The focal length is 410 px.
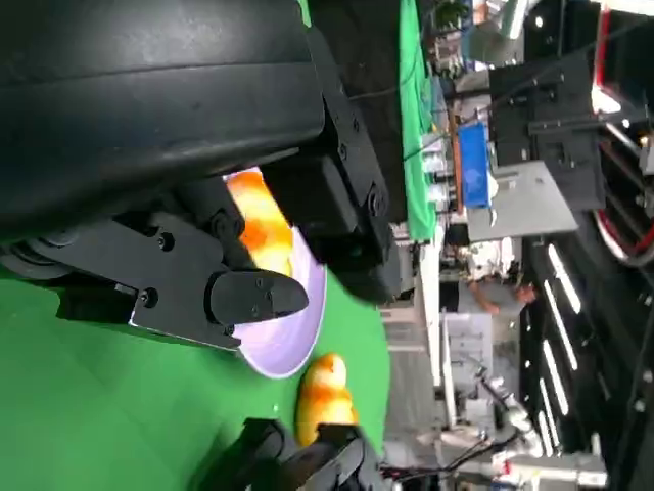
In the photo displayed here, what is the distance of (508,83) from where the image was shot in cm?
253.9

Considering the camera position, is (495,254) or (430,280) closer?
(430,280)

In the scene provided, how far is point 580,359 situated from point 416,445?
10.444 feet

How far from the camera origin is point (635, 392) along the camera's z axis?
166.89 inches

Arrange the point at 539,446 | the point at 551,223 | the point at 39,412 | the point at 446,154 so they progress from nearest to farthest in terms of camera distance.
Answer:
the point at 39,412, the point at 446,154, the point at 551,223, the point at 539,446

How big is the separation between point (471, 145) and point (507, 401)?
1727mm

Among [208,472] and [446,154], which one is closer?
[208,472]

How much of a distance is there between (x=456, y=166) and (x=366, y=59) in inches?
17.27

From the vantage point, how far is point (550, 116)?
2.411 meters

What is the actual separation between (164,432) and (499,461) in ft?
9.044

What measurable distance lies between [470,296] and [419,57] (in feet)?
12.429

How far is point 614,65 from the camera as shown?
4273mm

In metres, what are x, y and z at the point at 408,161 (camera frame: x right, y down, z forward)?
(0.203, -0.232, 1.085)

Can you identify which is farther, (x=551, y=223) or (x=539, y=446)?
(x=539, y=446)

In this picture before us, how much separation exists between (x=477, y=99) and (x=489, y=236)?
1.476 m

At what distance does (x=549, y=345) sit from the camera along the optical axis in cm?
512.0

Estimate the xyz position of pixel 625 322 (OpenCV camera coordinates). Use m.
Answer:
(3.261, 0.845, 4.423)

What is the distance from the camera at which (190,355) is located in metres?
0.243

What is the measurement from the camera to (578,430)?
16.013 feet

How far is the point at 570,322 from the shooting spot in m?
5.031

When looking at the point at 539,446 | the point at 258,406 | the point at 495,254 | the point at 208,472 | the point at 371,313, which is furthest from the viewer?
the point at 495,254

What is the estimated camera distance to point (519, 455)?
2397mm

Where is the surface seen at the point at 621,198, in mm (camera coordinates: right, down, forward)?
(3429, -573, 4720)
